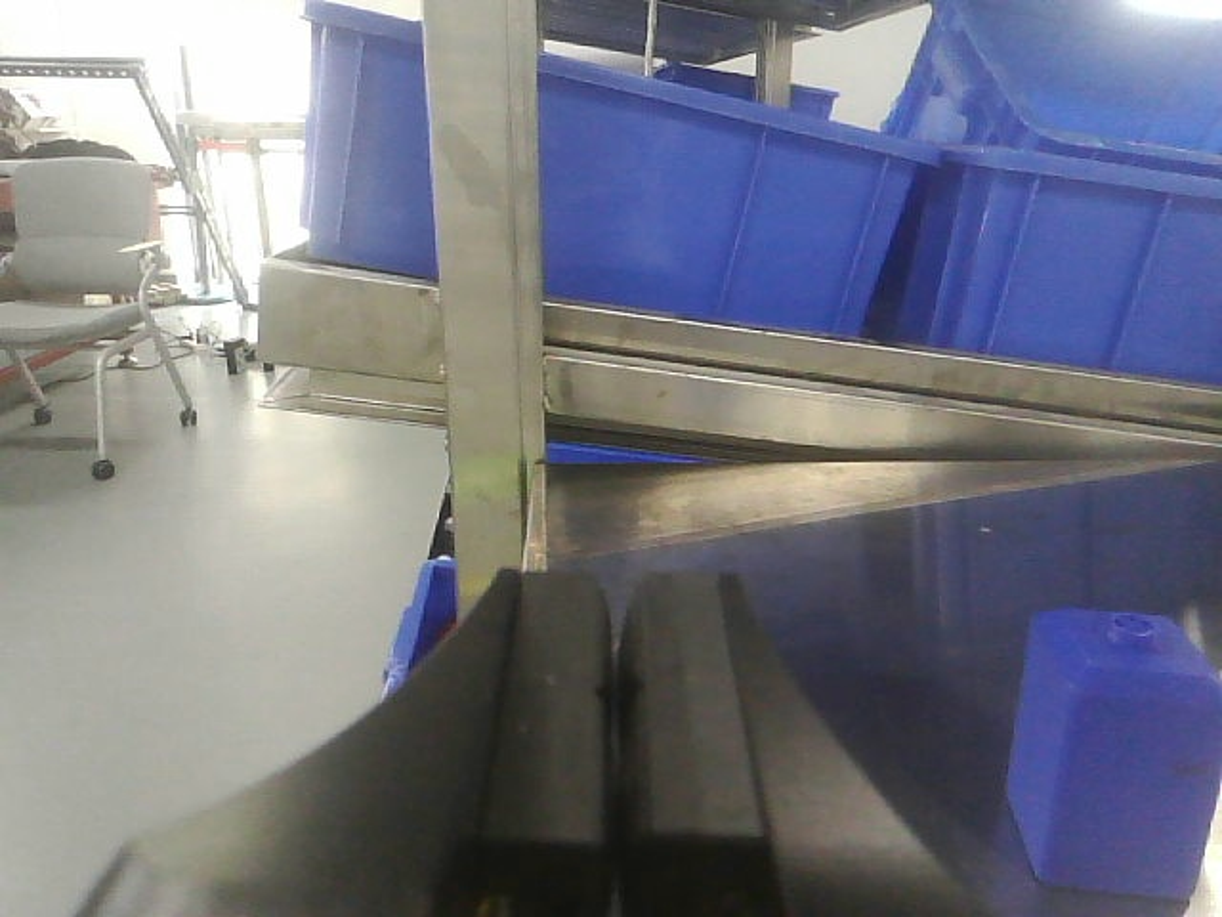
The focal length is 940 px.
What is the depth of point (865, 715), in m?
0.35
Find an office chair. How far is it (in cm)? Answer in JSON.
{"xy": [75, 251], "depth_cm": 271.0}
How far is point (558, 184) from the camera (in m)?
0.68
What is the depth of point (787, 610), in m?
0.43
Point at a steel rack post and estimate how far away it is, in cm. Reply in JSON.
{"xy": [482, 287], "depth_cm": 57.9}
